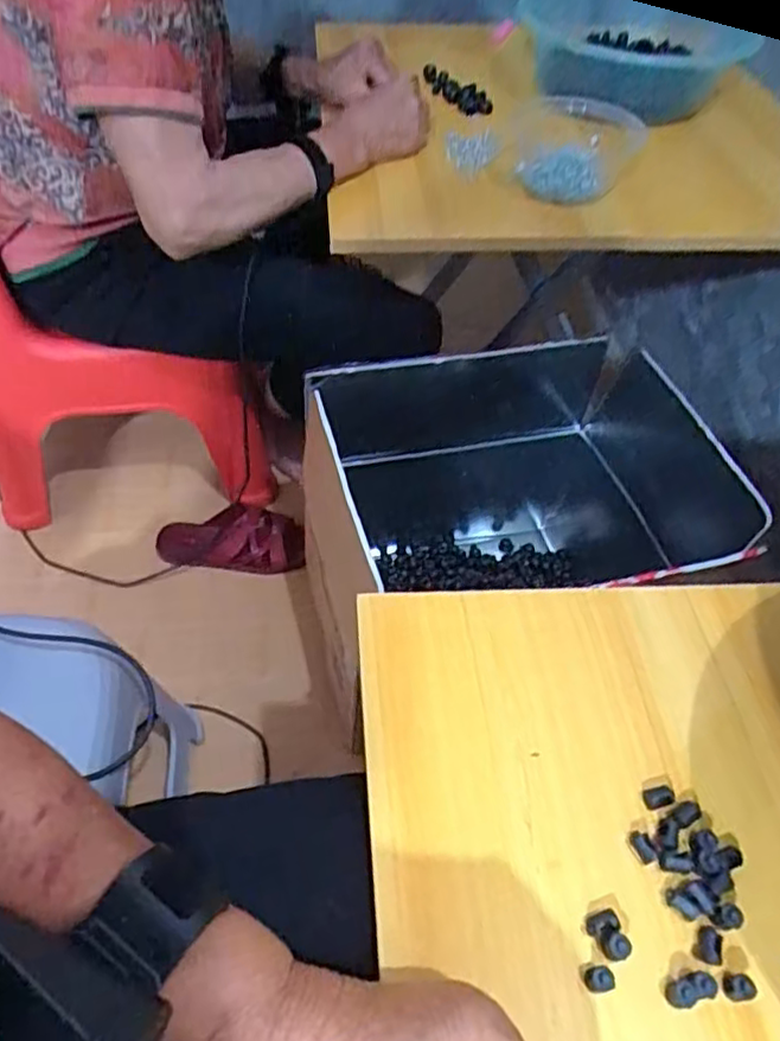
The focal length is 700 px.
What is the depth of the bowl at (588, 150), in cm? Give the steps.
Endpoints: (515, 140), (646, 140)
Physical size ≈ 15.0 cm
Size in pixels = 646 - 515 = 131 px
Depth = focal length × physical size / size in pixels = 700 × 15.0 / 131 = 80.2 cm
